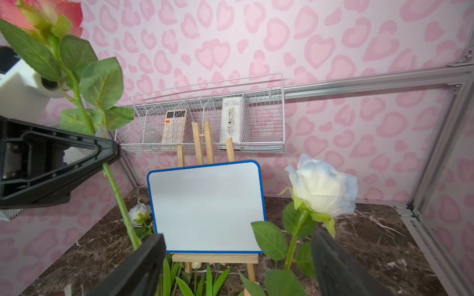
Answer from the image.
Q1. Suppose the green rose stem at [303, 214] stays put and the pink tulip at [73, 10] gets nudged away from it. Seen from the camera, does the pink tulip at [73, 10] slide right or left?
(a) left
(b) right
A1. a

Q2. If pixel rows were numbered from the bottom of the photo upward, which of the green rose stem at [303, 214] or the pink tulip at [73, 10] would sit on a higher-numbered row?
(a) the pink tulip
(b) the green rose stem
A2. a

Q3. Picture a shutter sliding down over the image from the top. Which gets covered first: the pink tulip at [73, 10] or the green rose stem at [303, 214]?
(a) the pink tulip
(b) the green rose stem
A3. a

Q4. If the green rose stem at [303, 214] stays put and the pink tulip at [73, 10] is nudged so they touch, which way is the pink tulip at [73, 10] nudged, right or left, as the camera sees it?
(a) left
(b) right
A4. b

